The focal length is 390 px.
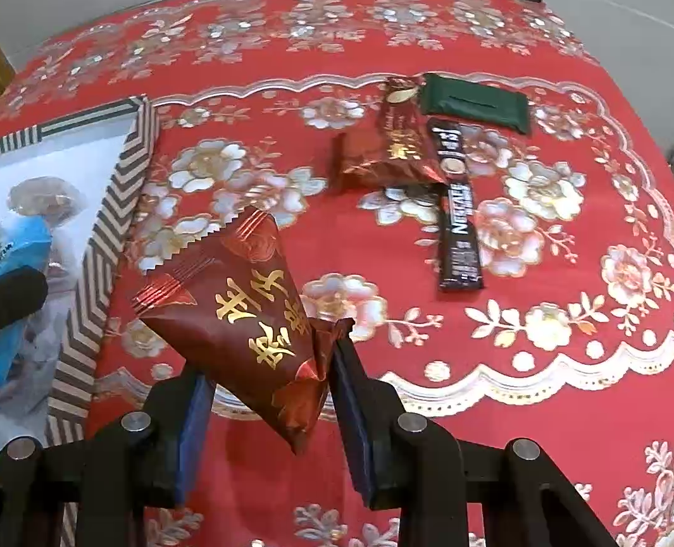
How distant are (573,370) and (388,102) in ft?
0.755

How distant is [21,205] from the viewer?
218 millimetres

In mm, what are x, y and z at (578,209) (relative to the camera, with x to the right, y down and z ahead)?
(176, -43, 240)

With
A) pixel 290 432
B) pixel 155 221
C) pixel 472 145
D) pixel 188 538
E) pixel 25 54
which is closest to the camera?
pixel 290 432

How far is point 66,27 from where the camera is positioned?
18.94 inches

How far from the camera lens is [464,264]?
0.699ft

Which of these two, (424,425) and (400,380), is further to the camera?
(400,380)

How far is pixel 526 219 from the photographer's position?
9.35 inches

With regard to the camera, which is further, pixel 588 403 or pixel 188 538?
pixel 588 403

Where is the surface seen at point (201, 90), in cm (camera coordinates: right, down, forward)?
(-12.2, -17.2, 31.9)

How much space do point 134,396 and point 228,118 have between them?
8.97 inches

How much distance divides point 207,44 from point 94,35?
10.16 inches

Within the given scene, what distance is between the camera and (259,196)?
0.831 feet

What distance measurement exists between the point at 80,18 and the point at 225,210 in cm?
60.5

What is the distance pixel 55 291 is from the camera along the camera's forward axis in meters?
0.210

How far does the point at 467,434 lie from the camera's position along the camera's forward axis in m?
0.179

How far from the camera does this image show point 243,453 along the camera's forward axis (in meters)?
0.177

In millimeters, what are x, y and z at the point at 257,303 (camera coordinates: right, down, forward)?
(-20, 8, 98)

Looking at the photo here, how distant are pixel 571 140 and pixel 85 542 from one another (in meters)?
0.366

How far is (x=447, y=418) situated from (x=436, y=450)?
0.404 feet

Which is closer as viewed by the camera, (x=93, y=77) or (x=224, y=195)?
(x=224, y=195)

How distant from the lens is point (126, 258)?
0.233m

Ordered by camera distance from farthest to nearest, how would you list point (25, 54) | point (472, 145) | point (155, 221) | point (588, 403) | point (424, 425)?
point (25, 54)
point (472, 145)
point (155, 221)
point (588, 403)
point (424, 425)
